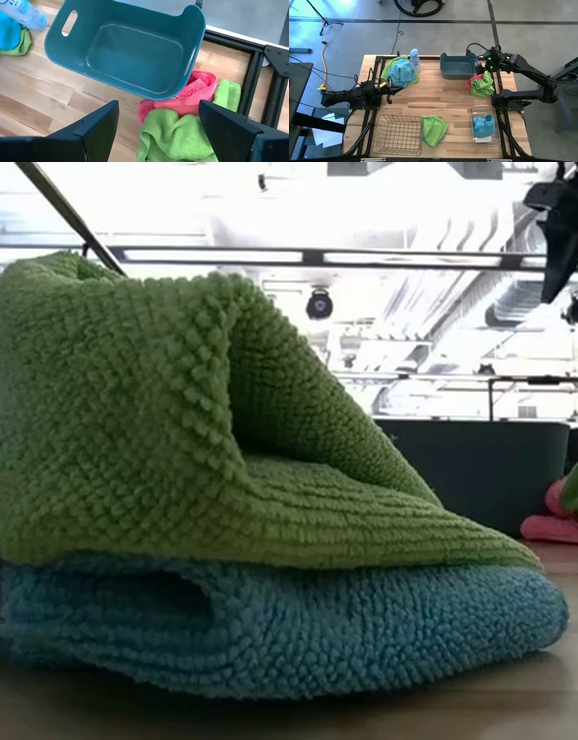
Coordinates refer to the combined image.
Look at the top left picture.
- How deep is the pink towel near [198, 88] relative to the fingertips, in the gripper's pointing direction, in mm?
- Estimated 176 mm.
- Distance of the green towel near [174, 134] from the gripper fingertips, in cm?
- I'd put it at 18.9 cm.
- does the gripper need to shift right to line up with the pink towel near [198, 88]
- yes
